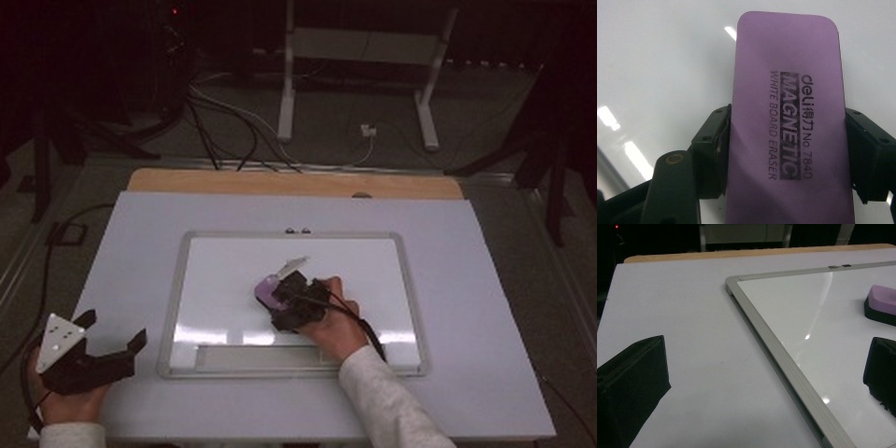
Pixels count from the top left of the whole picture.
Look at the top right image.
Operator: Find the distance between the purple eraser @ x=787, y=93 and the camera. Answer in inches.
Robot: 3.1 inches.
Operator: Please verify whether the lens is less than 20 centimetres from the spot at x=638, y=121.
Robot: Yes.
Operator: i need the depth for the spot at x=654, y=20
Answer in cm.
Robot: 13.4 centimetres.
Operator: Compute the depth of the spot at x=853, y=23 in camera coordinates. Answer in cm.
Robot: 13.4 centimetres.
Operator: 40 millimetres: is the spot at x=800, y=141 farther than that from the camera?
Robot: Yes.
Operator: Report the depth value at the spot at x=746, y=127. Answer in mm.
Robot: 77 millimetres.
